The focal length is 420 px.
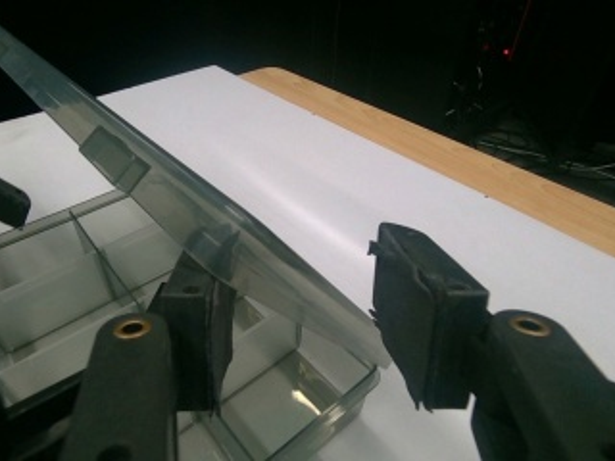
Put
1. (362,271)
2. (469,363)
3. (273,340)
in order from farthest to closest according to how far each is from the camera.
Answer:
(362,271) > (273,340) > (469,363)

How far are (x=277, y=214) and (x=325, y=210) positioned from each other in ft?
0.123

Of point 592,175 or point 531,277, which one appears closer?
point 531,277

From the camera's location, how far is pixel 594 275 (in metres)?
0.286

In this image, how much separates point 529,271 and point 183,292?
0.890 feet

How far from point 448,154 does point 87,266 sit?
351 mm

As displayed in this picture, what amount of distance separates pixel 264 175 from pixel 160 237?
0.136m

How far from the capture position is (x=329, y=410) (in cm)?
16.2

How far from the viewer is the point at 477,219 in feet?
1.068

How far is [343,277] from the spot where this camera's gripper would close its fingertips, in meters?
0.164

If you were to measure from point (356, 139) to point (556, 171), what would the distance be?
1536 mm

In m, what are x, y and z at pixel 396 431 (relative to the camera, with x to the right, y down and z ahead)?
(0.042, 0.095, 0.201)

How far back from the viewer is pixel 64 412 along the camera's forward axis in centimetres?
6.0

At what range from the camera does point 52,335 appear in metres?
0.224

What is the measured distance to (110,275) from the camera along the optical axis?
0.224 metres

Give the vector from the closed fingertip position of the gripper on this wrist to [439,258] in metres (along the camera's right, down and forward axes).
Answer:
(0.027, -0.001, -0.028)

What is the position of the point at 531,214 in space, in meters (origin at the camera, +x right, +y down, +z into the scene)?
(0.185, -0.014, 0.366)

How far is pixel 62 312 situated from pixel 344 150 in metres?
0.275

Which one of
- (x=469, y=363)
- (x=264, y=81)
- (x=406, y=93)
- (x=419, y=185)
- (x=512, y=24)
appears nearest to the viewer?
(x=469, y=363)

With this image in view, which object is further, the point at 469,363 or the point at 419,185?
the point at 419,185

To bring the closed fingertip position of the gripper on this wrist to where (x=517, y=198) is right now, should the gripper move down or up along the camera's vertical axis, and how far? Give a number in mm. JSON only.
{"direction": "up", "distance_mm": 34}

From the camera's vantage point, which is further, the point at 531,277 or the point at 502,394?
the point at 531,277

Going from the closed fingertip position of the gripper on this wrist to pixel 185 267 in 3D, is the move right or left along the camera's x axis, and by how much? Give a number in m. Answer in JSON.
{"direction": "left", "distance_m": 0.022}

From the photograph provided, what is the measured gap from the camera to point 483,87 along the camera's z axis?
5.478 ft

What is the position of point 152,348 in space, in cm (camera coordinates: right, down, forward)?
(-2.3, 1.8, 6.1)

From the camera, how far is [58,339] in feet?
0.732

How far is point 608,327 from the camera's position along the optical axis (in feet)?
0.832
